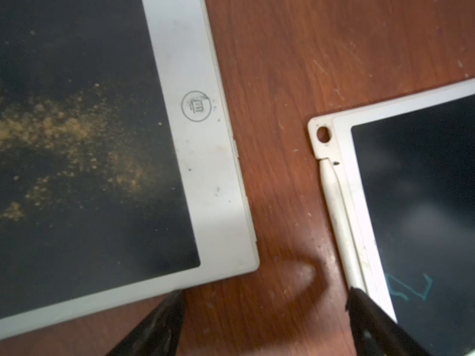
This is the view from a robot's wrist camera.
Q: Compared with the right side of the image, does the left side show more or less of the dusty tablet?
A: More
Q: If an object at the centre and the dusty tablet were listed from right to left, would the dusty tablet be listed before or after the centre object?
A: After
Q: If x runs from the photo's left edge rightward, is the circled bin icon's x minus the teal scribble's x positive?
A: No
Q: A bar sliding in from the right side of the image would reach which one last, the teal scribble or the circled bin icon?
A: The circled bin icon
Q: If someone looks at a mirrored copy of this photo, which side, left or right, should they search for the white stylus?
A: Left
